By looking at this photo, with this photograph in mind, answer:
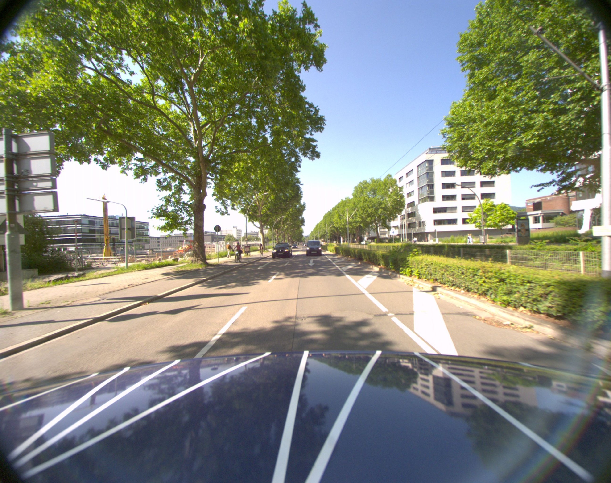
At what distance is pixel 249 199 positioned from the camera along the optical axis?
42.9 metres

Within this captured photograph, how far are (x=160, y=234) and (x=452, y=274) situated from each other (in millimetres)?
16685

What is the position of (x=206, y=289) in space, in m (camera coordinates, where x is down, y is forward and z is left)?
(1.87, 8.90, 4.17)

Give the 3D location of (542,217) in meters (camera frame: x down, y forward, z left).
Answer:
(-7.00, 56.93, -62.50)

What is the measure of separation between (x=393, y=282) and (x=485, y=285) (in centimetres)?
395

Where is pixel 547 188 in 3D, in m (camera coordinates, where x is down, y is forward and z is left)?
(-5.08, 19.80, -22.21)

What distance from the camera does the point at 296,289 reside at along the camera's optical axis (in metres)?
7.63

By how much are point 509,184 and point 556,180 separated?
4943 cm

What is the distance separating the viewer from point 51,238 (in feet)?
60.7

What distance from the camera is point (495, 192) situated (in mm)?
58281

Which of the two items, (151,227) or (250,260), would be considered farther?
(250,260)

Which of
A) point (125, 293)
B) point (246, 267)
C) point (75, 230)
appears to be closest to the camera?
point (125, 293)

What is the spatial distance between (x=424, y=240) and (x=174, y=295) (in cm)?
6720

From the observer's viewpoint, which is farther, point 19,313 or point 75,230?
point 75,230

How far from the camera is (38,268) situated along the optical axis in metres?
16.4

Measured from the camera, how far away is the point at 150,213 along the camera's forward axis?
1299cm

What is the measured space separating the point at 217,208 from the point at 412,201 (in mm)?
61558

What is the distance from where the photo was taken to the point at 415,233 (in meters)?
66.0

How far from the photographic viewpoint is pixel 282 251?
75.8 feet

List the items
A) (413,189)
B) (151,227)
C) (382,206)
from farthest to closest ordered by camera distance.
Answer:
(413,189)
(382,206)
(151,227)

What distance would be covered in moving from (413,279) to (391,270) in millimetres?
1559

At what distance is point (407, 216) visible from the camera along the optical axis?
71048 millimetres

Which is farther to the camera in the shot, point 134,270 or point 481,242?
point 481,242
